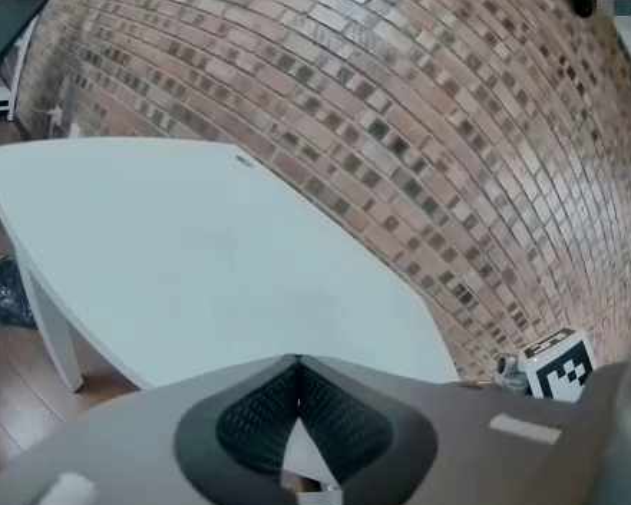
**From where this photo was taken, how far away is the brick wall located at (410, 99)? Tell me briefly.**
About 503 mm.

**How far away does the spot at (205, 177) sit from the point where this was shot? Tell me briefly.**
Approximately 317 mm.

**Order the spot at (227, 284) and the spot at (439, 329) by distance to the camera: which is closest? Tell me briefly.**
The nearer one is the spot at (227, 284).

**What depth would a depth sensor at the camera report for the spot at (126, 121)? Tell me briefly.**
The camera is 563 mm from the spot at (126, 121).

